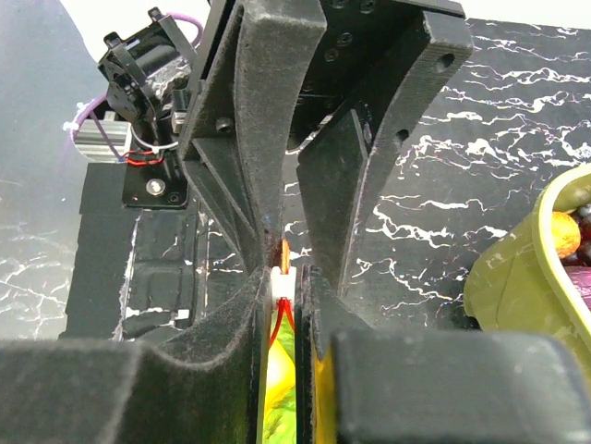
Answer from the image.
distance from camera to the surface at (42, 95) ... 48.9 cm
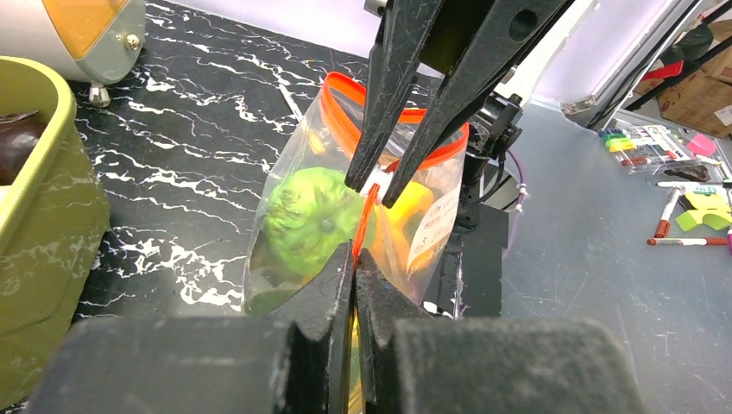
distance from camera to the surface at (320, 49) ... 70.6 cm
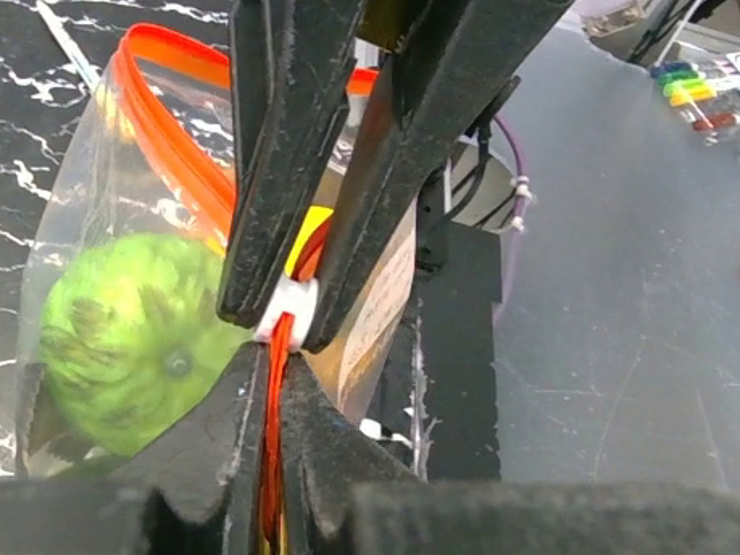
distance from camera to the surface at (431, 47) ... 11.9 cm
